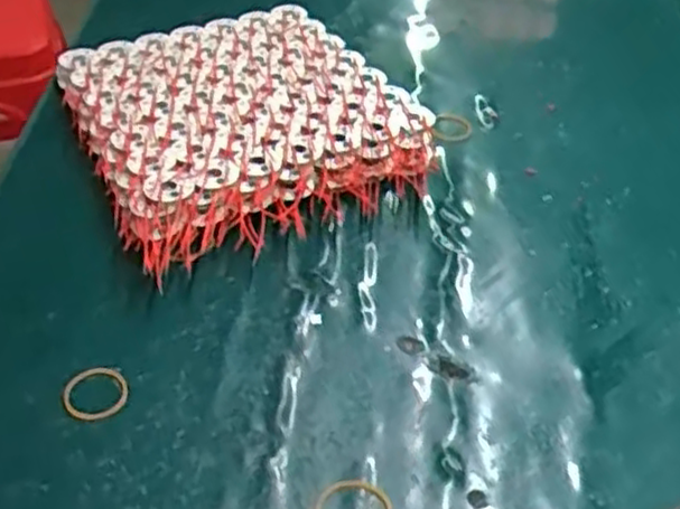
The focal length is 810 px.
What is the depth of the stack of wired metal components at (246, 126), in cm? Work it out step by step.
Opposite edges: (112, 210), (431, 112)
Actual size ~ 24.6 cm
Apparent size = sqrt((431 - 112)**2 + (210 - 112)**2) = 334 px
Depth = focal length * actual size / apparent size = 810 * 24.6 / 334 = 59.7 cm
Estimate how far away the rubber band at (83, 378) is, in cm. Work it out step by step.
Opposite edges: (61, 394), (129, 394)
Actual size ~ 3.5 cm
Apparent size = 129 - 61 = 68 px
Depth = focal length * actual size / apparent size = 810 * 3.5 / 68 = 41.7 cm
